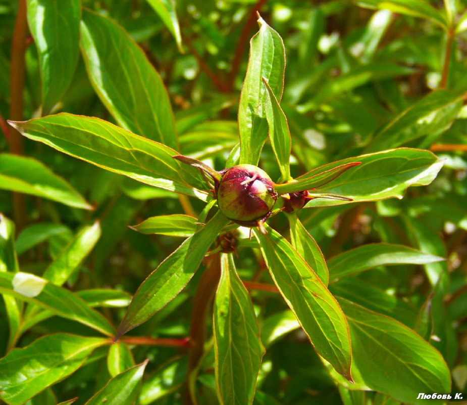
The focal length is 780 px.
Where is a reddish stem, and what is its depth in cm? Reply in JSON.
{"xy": [157, 341], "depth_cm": 41.3}
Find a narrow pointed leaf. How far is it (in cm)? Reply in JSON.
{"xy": [114, 151], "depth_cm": 32.4}
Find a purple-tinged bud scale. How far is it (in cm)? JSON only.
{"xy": [246, 194], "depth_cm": 30.5}
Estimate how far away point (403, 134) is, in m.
0.42
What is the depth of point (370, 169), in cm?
34.2
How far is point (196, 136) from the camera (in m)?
0.47
